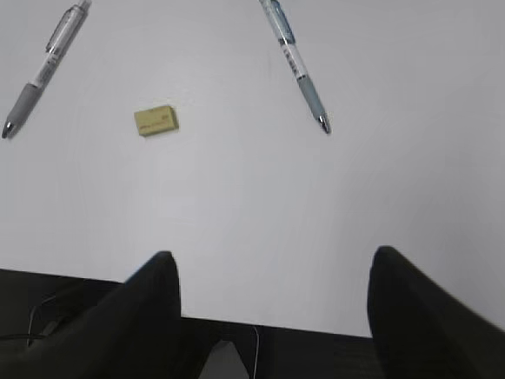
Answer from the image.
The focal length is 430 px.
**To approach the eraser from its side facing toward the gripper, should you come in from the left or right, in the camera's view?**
right

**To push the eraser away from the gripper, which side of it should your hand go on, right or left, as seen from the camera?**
right

